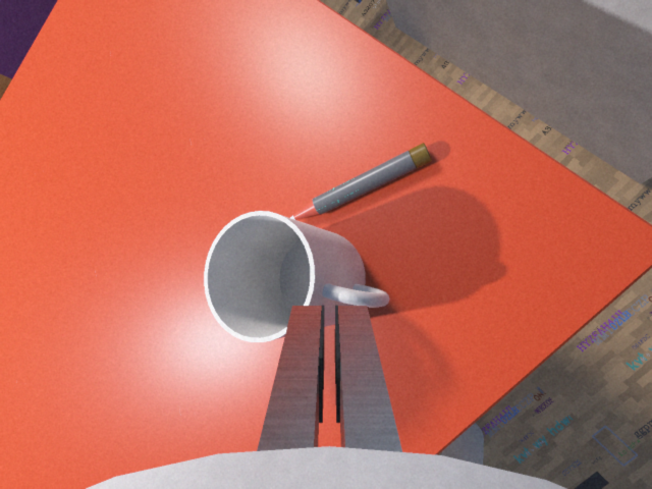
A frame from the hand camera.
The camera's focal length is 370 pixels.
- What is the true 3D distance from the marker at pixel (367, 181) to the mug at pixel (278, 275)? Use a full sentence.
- The mug at pixel (278, 275) lies at a distance from the marker at pixel (367, 181) of about 12.6 centimetres.
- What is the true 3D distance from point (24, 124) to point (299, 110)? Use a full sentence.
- Point (299, 110) lies at a distance from point (24, 124) of about 49.6 centimetres.
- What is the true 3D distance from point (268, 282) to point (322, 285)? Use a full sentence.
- Point (322, 285) lies at a distance from point (268, 282) of about 11.1 centimetres.
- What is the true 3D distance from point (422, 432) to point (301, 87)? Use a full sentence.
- Point (301, 87) lies at a distance from point (422, 432) of about 34.5 centimetres.
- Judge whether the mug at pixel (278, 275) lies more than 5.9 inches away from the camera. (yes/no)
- yes
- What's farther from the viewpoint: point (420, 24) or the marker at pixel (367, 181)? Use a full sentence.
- For point (420, 24) versus the marker at pixel (367, 181), the deeper object is point (420, 24).
